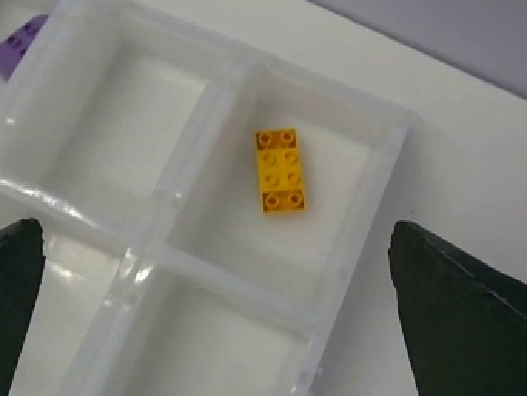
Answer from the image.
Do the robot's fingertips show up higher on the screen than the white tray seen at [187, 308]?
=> yes
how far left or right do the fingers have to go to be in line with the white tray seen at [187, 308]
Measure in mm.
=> 30 mm left
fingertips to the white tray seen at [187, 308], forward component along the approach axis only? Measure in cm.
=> 11.3 cm
